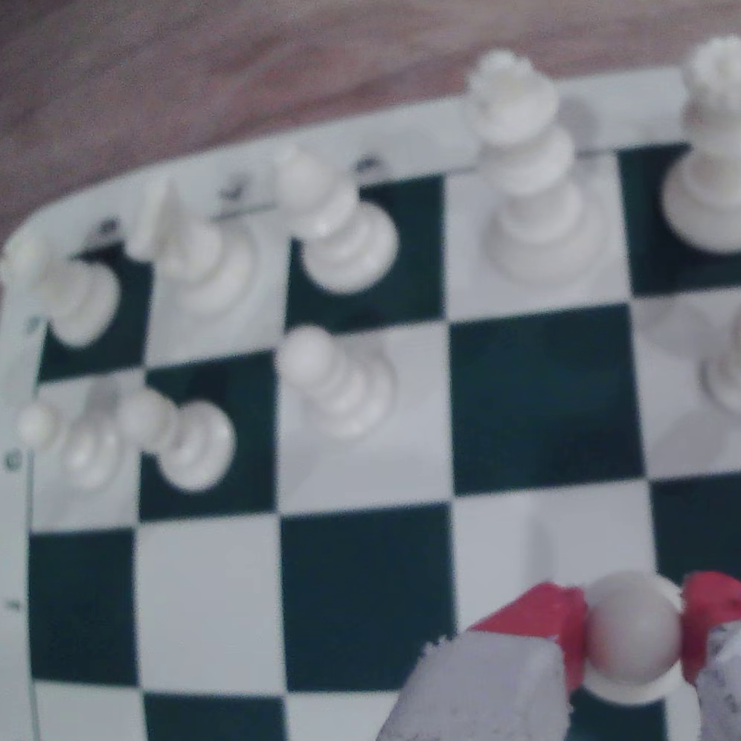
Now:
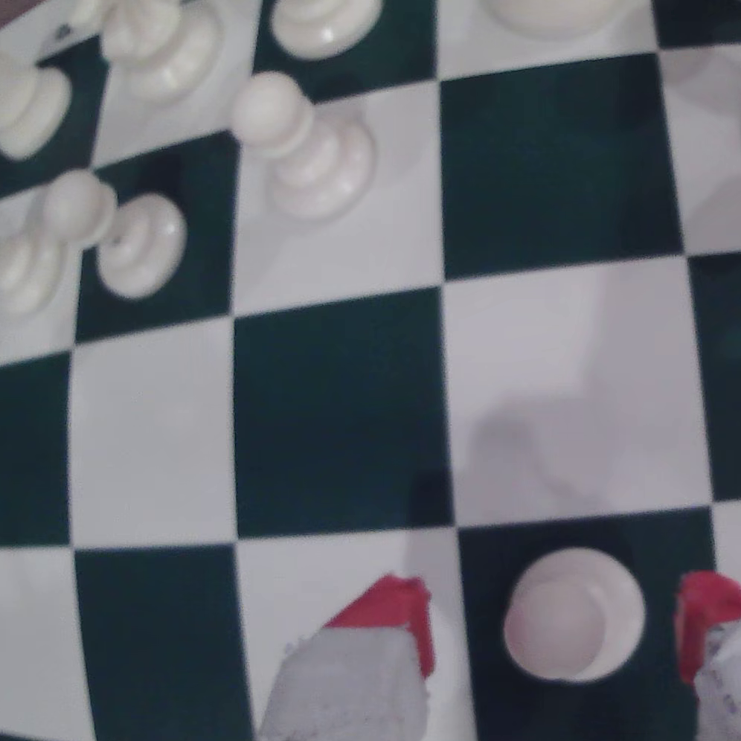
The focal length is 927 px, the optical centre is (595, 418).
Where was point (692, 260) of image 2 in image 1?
[652, 483]
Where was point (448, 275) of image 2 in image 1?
[457, 492]
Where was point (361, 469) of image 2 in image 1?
[389, 644]
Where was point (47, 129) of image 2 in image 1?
[100, 324]
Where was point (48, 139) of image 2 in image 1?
[102, 333]
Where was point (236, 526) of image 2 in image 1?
[286, 682]
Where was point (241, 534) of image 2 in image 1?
[290, 689]
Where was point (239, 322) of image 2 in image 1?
[284, 520]
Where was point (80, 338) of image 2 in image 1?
[144, 518]
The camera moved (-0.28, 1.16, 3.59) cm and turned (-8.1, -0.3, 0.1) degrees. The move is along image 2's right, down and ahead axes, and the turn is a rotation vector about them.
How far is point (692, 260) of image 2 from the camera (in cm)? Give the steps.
In image 1: (652, 483)
Lens distortion: small
Corrected for the turn = (652, 483) rotated by (8.1, 0.3, -0.1) degrees = (657, 352)
Parallax in y = 352 - 260 = 92 px
Pixels from centre = 352 - 418 = -66 px
Depth = (focal length * move down - pixels from centre * move ahead) / parallax = (927 * 1.16 - (-66) * 3.59) / 92 = (1075.32 - (-236.94)) / 92 = 1312.26 / 92 = 14.3 cm
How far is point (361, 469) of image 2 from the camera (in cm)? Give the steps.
In image 1: (389, 644)
Lens distortion: too large to triangulate
Depth ≈ 13.4 cm
